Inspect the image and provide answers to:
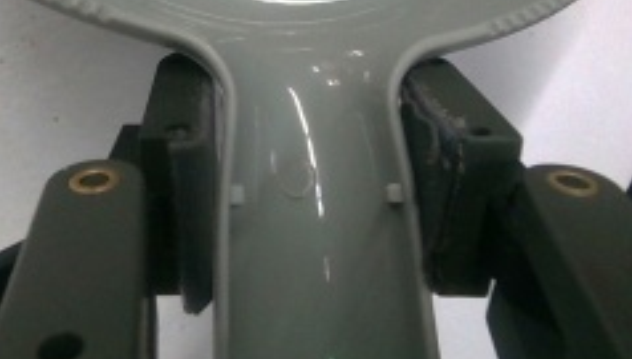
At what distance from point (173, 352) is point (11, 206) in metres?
0.053

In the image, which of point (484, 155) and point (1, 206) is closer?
point (484, 155)

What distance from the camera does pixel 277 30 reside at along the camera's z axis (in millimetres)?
112

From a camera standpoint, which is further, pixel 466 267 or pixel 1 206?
pixel 1 206

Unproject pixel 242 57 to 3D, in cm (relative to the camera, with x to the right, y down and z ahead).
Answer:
(-1.3, -2.2, 10.3)

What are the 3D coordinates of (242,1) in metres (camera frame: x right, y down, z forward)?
(-0.015, -0.037, 0.118)

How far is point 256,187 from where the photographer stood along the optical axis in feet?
0.305

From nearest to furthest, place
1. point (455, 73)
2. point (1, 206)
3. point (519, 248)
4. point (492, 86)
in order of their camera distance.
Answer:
point (519, 248) < point (455, 73) < point (1, 206) < point (492, 86)

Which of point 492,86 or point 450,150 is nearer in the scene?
point 450,150

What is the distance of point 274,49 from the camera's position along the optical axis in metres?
0.104

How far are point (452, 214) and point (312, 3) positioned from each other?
60 millimetres

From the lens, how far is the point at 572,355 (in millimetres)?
65

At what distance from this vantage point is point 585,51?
0.186 m

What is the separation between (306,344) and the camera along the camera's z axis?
0.086m

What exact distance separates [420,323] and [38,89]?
0.112 m

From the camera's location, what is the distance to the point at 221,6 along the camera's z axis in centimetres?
11.7

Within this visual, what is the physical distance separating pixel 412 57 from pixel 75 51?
9.4 centimetres

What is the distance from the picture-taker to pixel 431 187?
88 millimetres

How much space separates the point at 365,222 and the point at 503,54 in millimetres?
108

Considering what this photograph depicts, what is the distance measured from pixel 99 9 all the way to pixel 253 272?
0.158 ft

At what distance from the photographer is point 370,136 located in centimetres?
9.7

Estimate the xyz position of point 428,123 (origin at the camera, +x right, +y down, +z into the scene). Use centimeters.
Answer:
(1.7, -0.9, 9.0)

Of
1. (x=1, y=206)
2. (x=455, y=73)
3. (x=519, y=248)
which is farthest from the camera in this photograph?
(x=1, y=206)
